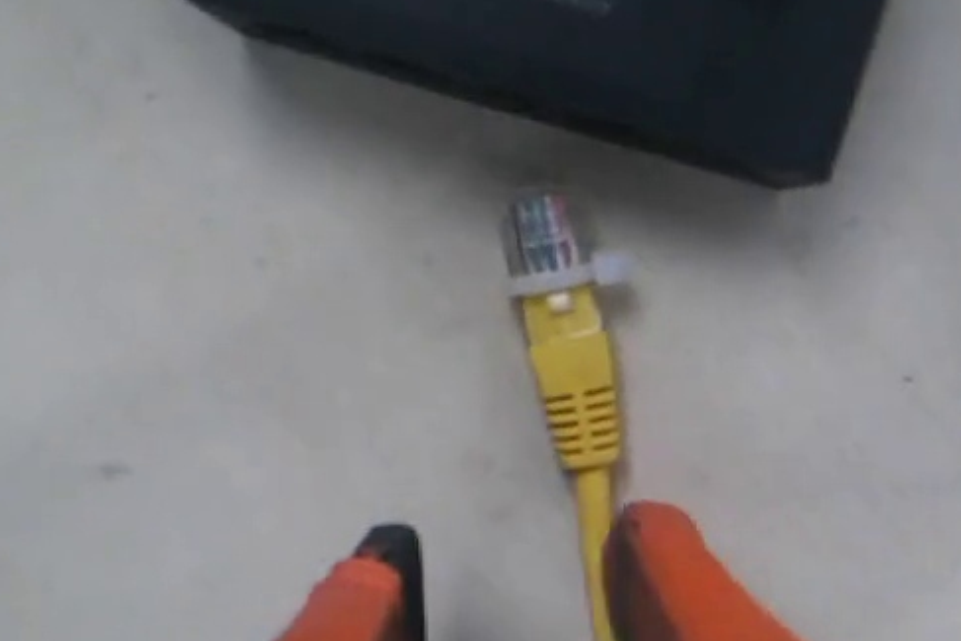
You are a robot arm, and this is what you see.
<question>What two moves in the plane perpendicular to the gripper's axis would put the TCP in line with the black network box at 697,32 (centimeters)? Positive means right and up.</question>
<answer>2, 7</answer>
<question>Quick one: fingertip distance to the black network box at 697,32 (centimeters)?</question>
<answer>7</answer>
